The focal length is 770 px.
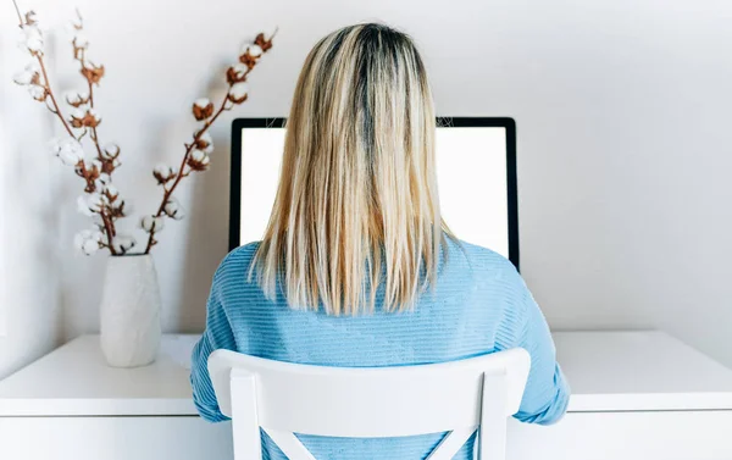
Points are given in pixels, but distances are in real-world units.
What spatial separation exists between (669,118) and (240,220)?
2.90ft

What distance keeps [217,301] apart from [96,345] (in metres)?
0.67

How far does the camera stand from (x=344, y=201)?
86 cm

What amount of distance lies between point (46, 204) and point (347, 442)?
0.93 m

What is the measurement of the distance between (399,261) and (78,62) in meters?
0.99

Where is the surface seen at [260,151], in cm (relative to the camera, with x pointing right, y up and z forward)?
(-19, 14, 140)

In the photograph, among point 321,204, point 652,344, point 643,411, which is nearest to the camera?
point 321,204

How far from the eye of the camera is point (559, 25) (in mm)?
1549

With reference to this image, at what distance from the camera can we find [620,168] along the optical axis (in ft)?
5.16

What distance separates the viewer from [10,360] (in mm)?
1329

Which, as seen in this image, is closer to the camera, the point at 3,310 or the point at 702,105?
the point at 3,310

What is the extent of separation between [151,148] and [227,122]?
6.4 inches

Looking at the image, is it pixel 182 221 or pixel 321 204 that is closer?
pixel 321 204

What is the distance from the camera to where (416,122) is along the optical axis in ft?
2.92

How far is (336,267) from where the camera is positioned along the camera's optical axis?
2.75 ft

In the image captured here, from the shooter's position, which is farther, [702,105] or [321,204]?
[702,105]

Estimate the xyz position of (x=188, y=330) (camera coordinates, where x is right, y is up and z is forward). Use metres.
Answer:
(-0.37, -0.21, 1.59)

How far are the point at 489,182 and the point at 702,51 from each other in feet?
1.81

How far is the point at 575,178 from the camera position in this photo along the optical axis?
1.57 m

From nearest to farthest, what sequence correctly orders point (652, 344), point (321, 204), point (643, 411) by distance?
point (321, 204)
point (643, 411)
point (652, 344)

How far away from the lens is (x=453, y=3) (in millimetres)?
1539

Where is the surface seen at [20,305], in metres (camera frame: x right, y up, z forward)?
(-0.61, -0.13, 1.37)

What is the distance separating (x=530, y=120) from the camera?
1.56 m
